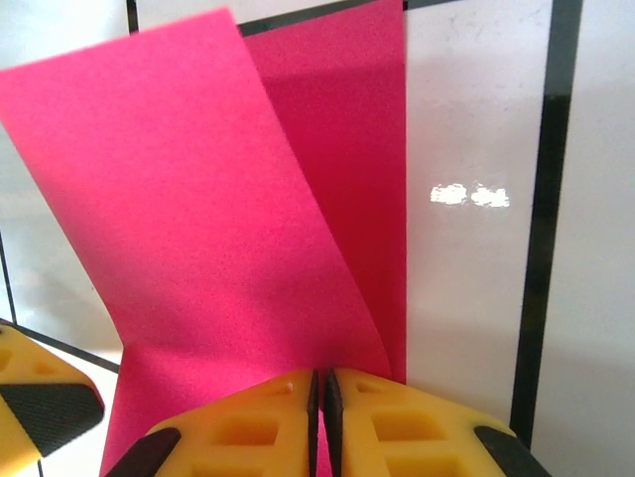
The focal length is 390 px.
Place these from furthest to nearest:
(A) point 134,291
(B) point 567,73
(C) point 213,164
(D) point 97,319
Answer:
(D) point 97,319 → (A) point 134,291 → (C) point 213,164 → (B) point 567,73

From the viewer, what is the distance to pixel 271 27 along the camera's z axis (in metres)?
0.084

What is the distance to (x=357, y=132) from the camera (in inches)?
3.06

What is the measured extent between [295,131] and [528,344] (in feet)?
0.202

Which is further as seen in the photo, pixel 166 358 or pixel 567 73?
pixel 166 358

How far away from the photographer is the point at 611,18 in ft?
0.185

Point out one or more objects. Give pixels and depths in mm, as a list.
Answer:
- sheet [199,199]: 93 mm

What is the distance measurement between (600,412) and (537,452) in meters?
0.014

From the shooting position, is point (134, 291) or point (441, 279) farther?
point (134, 291)

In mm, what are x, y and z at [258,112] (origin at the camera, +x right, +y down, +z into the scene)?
(-13, -28, 85)

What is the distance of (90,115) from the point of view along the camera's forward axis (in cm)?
9.2

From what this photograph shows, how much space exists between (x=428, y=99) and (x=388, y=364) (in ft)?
0.177

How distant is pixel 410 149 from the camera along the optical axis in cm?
7.4

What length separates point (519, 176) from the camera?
0.216 ft

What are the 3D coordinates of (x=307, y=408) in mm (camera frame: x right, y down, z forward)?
(-2, 30, 70)

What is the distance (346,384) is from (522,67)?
0.213 ft

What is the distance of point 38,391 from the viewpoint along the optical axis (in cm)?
10.4

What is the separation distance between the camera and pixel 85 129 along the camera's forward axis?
0.308 feet
